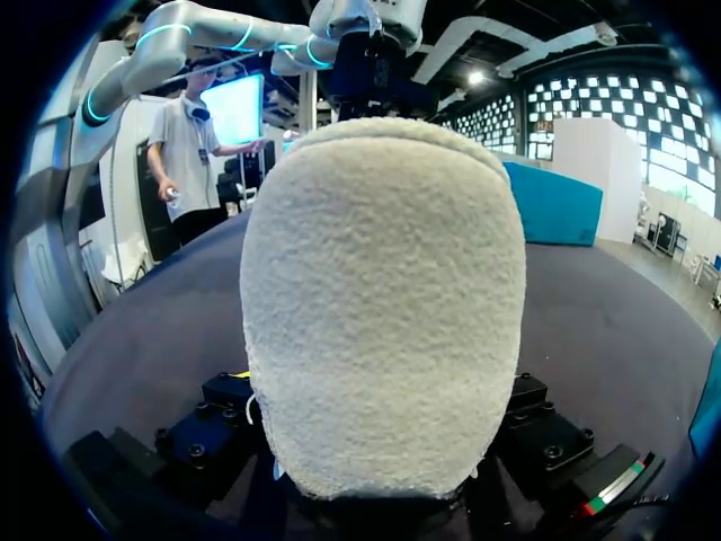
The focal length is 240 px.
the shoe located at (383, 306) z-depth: 4.6 centimetres
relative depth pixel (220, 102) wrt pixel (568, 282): 103.9 centimetres
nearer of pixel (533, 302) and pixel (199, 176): pixel (533, 302)
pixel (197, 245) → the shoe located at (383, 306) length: 51.7 centimetres
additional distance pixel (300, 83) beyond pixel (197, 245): 400.6 centimetres
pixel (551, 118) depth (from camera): 363.7 centimetres
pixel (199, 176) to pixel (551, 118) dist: 680.0 centimetres
